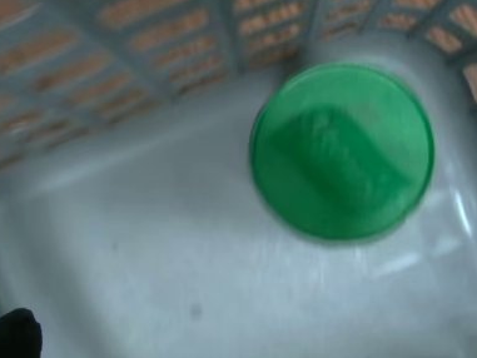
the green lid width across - 2.5 inches.
